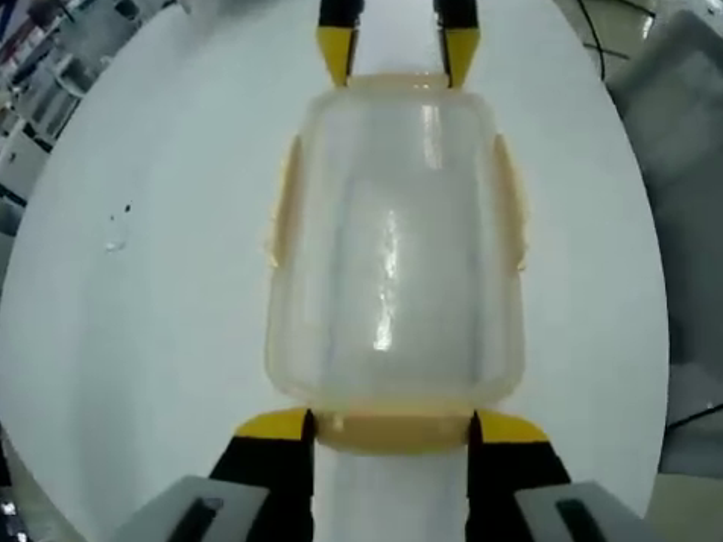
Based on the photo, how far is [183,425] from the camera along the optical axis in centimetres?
23.2

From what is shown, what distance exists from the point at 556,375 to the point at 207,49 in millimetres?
684

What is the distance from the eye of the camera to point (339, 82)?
0.164 m

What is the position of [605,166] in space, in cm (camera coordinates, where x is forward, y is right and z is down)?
(22.9, 23.2, -10.1)

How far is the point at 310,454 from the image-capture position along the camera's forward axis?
0.090m

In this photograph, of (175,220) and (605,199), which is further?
(175,220)

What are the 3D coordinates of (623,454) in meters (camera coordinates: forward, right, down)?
(0.155, 0.200, 0.149)

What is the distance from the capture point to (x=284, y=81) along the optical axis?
0.338m

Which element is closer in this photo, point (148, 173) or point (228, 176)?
point (228, 176)

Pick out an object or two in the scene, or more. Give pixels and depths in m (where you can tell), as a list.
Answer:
- clear rectangular plastic food container (395, 251)
- round white table (140, 342): 0.265 m
- latch (392, 427): 0.108 m

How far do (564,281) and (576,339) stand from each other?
0.151 feet

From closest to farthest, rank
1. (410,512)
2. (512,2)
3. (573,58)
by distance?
(410,512), (573,58), (512,2)

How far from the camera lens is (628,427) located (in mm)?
162

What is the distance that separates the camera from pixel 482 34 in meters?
0.314

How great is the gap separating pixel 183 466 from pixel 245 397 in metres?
0.109

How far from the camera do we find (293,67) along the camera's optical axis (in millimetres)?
345

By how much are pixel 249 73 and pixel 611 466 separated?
0.587 meters

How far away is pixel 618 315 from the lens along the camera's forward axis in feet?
0.627
